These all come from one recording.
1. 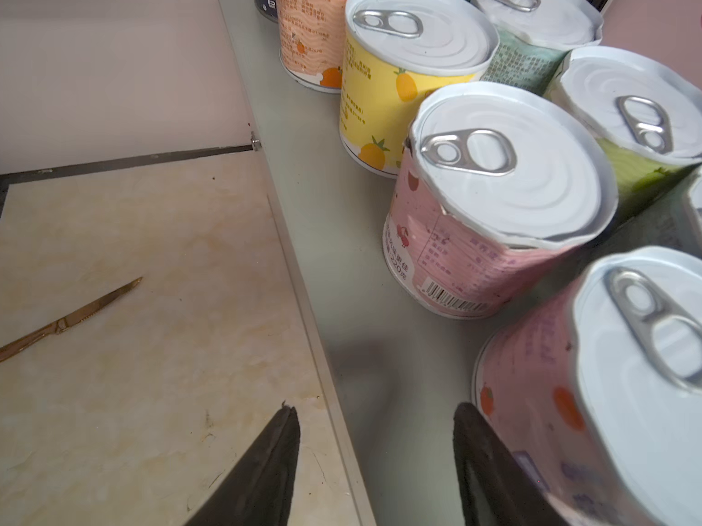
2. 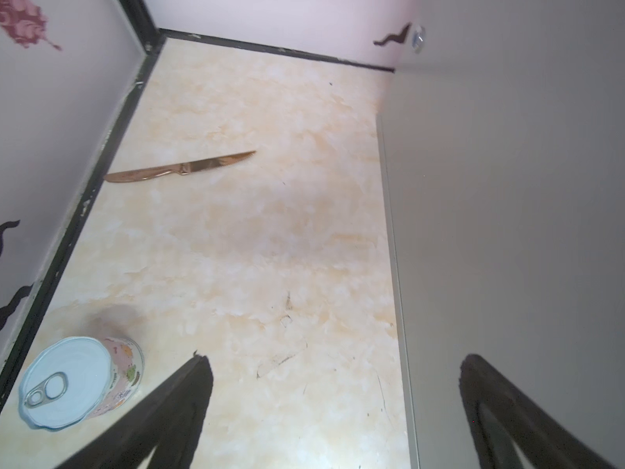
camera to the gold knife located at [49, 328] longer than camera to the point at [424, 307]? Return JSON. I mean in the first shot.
{"result": true}
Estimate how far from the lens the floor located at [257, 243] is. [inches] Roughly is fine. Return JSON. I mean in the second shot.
{"result_in": 15}
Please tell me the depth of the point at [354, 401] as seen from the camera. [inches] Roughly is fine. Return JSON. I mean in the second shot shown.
{"result_in": 13}
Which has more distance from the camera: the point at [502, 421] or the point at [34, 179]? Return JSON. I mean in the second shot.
{"result": "point at [34, 179]"}
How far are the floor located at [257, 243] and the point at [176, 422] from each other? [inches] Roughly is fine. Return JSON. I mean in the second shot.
{"result_in": 12}
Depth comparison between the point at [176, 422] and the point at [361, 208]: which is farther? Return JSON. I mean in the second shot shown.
{"result": "point at [361, 208]"}
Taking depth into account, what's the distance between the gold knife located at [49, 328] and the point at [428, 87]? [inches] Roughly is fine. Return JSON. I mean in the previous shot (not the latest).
{"result_in": 23}
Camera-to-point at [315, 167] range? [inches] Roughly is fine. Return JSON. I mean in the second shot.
{"result_in": 17}
